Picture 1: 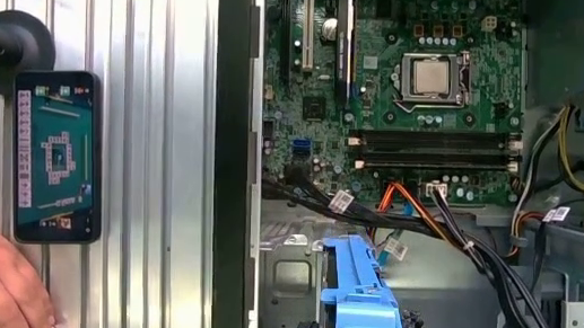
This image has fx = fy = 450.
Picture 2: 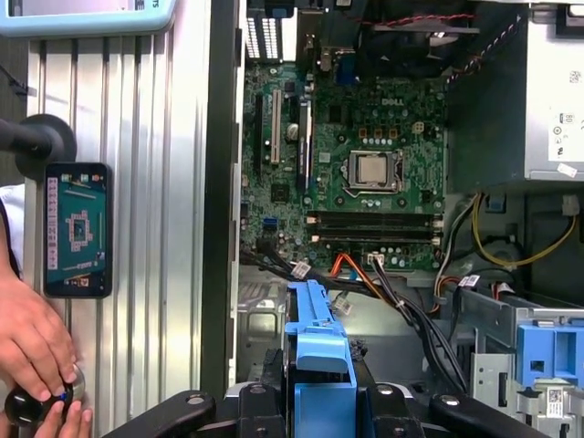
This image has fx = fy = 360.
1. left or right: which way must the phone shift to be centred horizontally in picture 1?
right
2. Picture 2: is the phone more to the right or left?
left
